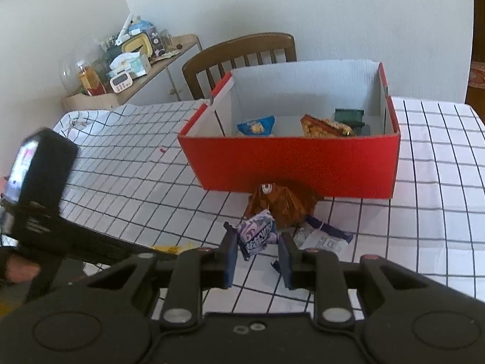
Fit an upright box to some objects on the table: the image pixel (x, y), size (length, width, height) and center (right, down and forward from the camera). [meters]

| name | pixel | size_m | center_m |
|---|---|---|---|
| brown snack bag | [288, 202] | [0.081, 0.056, 0.051] | [0.052, 0.031, 0.333] |

